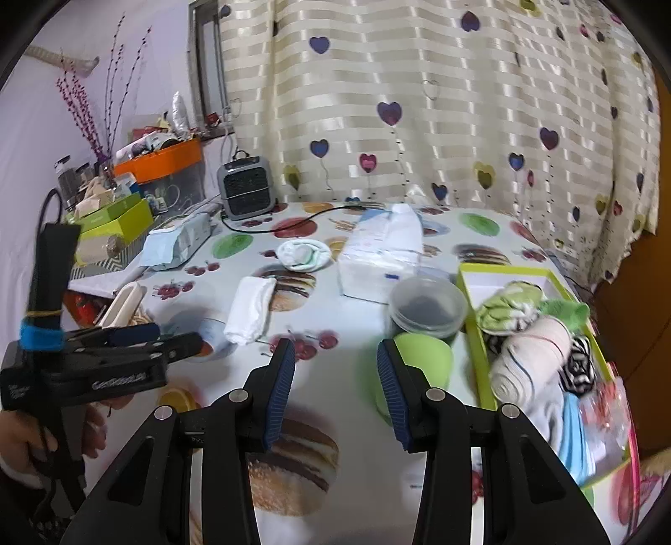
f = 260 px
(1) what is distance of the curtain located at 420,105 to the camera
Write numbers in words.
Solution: forty-seven centimetres
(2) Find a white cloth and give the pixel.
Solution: 250,310
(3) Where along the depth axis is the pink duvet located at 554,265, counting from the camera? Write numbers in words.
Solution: not in the image
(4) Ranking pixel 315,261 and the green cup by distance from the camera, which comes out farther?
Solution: pixel 315,261
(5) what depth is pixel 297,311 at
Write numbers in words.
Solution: thirty centimetres
